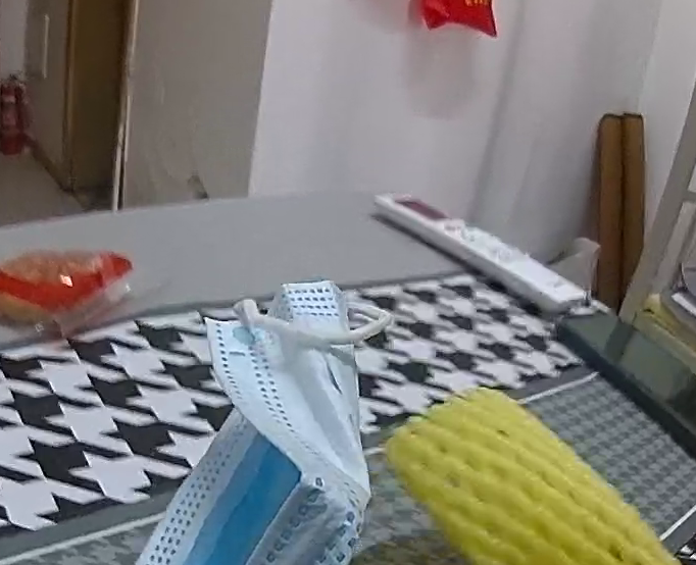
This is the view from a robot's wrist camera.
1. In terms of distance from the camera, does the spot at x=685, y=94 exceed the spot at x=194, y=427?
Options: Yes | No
Yes
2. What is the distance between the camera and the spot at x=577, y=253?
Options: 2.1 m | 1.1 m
2.1 m
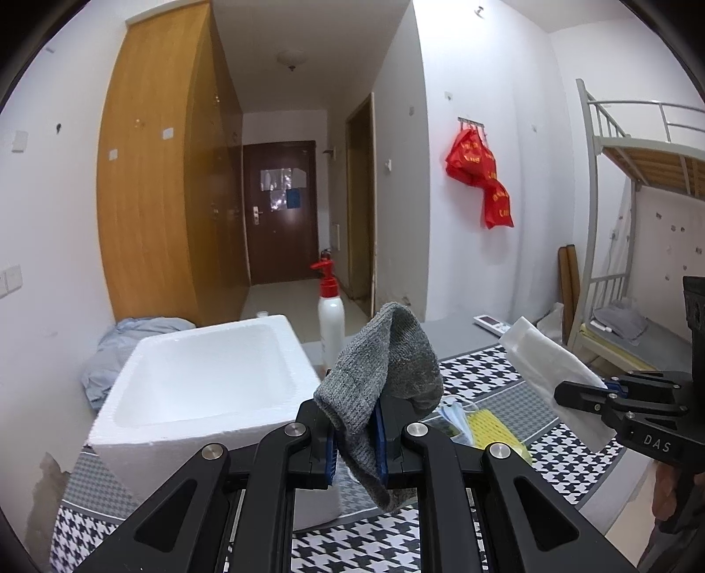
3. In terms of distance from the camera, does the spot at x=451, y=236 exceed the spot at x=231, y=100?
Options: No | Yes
No
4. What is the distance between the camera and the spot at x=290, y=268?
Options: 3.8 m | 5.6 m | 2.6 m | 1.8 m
3.8 m
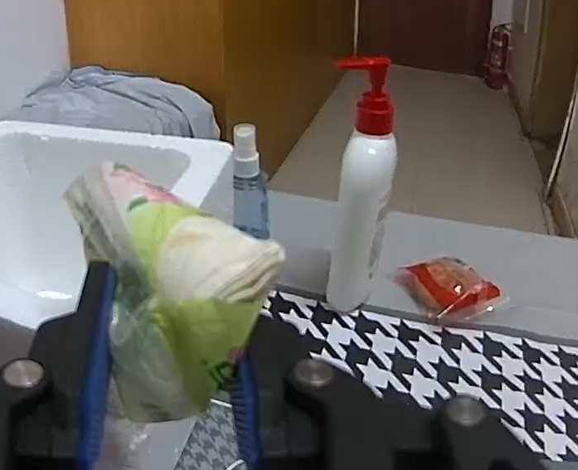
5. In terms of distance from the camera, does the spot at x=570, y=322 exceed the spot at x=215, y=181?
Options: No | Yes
Yes
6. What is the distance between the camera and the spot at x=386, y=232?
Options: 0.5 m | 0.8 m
0.5 m
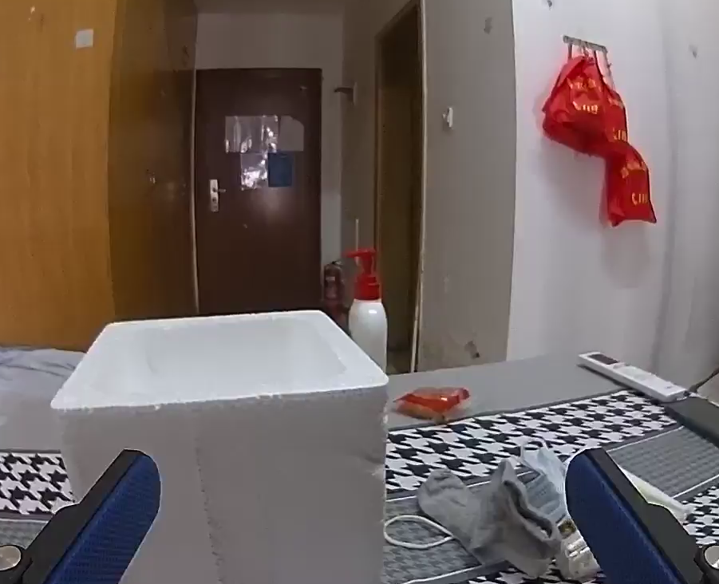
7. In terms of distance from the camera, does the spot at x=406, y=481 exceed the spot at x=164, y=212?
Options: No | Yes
No
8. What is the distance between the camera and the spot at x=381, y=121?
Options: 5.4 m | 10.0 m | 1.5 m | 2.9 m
2.9 m
